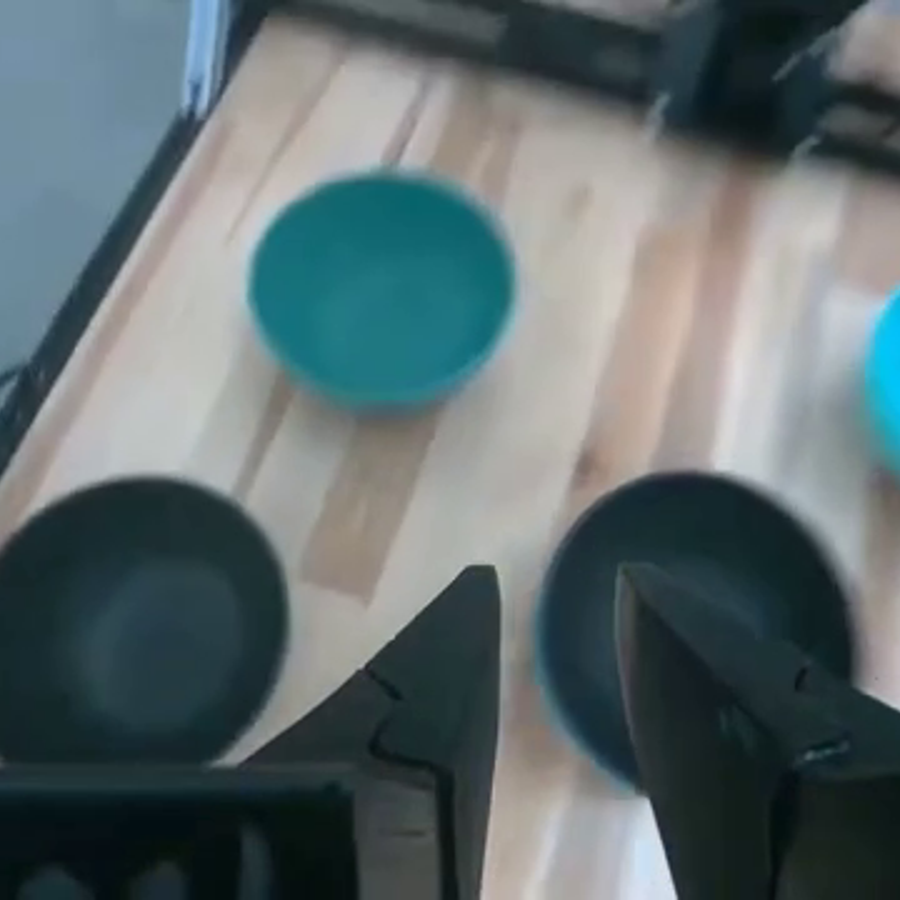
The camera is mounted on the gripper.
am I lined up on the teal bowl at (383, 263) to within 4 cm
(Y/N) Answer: N
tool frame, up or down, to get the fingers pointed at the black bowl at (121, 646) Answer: down
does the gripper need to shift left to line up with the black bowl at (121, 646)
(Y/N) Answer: Y
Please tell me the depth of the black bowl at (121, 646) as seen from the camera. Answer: 41.9 cm
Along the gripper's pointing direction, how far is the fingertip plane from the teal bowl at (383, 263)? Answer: 42.1 cm
